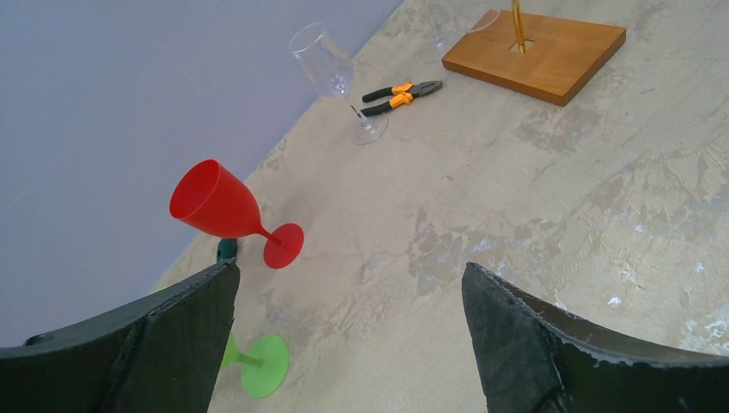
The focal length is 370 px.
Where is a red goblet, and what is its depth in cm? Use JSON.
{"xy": [213, 204], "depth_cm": 41.9}
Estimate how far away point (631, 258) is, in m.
0.336
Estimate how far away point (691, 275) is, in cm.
30.9
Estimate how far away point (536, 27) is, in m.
0.517
